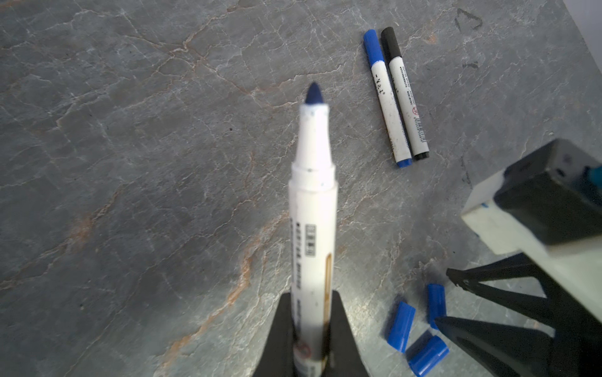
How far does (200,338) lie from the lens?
0.495 feet

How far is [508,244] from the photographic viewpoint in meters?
0.106

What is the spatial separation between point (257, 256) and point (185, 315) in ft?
0.199

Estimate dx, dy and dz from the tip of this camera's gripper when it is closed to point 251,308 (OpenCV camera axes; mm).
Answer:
(-40, 36, 68)

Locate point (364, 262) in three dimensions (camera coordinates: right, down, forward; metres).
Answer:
(0.053, 0.064, 0.189)

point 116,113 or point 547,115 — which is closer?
point 116,113

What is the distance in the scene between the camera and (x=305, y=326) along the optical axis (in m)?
0.064

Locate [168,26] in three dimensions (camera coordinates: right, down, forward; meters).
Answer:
(-0.118, -0.128, 0.182)

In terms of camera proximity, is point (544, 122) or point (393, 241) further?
point (544, 122)

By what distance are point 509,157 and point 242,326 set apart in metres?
0.336

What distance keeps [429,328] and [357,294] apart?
0.077m

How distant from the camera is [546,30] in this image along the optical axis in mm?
320

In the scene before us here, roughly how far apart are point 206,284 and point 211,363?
0.050 meters

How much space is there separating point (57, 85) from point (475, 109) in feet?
1.311

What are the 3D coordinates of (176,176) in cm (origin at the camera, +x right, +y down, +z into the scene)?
(-9.9, -0.7, 16.4)

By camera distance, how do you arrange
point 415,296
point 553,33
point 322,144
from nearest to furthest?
point 322,144
point 415,296
point 553,33

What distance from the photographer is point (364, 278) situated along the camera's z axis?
0.612 feet

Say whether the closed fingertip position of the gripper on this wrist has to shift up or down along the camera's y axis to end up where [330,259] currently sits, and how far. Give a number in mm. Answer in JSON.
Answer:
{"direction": "up", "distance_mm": 32}

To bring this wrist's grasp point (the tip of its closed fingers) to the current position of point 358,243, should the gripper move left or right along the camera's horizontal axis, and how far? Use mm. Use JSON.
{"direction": "right", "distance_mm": 49}

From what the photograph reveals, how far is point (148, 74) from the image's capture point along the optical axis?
0.172 metres

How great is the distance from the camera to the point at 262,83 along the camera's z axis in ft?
0.637

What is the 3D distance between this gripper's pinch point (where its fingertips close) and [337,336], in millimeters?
35

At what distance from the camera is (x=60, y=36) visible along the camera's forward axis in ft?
0.530

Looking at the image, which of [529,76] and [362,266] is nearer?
[362,266]

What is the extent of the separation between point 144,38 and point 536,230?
284 mm

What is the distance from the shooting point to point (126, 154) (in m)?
0.159

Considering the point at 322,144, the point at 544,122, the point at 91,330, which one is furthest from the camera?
the point at 544,122
